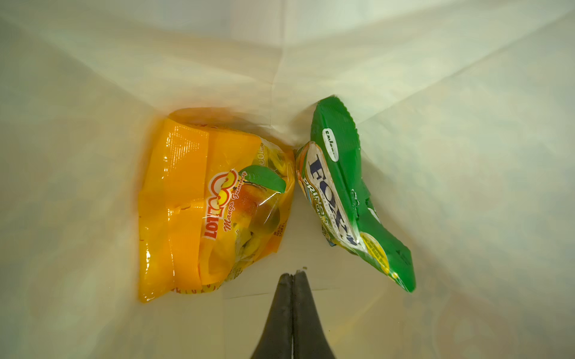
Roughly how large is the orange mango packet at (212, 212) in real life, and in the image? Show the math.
Physical size ≈ 11.9 cm
Edges: (200, 292), (226, 128)
Apparent size = sqrt((226 - 200)^2 + (292 - 128)^2) = 166 px
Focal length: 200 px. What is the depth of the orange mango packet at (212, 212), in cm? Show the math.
Depth = focal length * physical size / apparent size = 200 * 11.9 / 166 = 14.3 cm
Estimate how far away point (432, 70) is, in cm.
8.3
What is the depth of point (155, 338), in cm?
16.0
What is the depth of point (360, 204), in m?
0.146
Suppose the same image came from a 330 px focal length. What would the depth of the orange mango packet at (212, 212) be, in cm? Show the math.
Depth = focal length * physical size / apparent size = 330 * 11.9 / 166 = 23.7 cm
